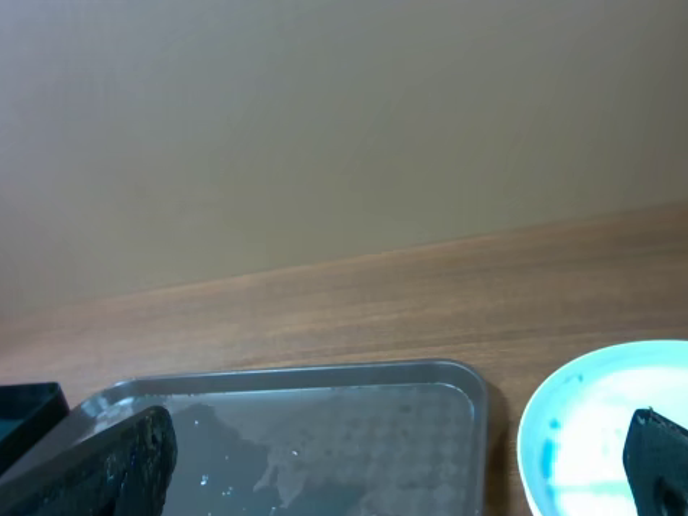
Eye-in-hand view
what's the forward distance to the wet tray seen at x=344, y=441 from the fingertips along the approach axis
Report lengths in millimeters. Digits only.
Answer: 188
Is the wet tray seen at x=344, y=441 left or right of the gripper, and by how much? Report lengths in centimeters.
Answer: left: 4.3
